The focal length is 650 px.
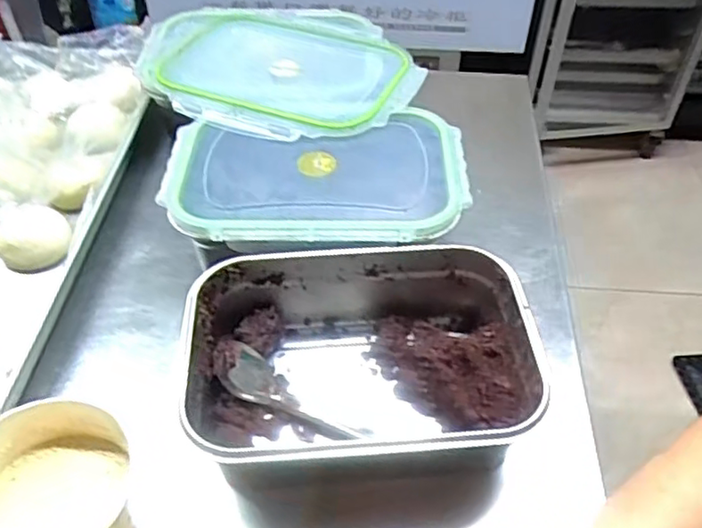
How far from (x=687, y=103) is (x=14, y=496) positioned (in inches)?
82.83

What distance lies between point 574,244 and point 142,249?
4.506 ft

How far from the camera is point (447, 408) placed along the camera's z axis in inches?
23.33

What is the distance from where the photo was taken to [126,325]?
2.112ft

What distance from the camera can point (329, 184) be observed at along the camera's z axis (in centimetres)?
63.3

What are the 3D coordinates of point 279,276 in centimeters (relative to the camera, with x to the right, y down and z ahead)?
(-6.6, 1.2, 59.5)

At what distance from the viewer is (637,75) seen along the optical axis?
1.897m

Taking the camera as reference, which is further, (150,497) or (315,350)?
(315,350)

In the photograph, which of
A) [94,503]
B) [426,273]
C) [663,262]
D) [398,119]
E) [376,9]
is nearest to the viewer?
[94,503]

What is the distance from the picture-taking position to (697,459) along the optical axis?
34.8cm

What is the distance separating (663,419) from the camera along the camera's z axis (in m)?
1.420

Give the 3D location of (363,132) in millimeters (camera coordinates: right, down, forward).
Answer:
(14, -138, 682)

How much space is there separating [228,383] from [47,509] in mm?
165

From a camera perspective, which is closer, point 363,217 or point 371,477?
point 371,477

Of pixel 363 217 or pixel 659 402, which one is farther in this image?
pixel 659 402

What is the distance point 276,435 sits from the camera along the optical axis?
1.808 ft

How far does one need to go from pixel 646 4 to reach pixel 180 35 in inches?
61.21

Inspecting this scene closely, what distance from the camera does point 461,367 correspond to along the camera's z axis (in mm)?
589

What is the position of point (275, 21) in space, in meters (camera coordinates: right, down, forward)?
(-0.098, -0.314, 0.842)

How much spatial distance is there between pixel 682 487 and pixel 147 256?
1.796ft

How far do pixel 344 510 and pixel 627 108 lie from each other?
1.869 meters

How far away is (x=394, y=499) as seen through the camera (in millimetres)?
441

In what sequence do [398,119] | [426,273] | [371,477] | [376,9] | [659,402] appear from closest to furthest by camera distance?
[371,477], [426,273], [398,119], [659,402], [376,9]
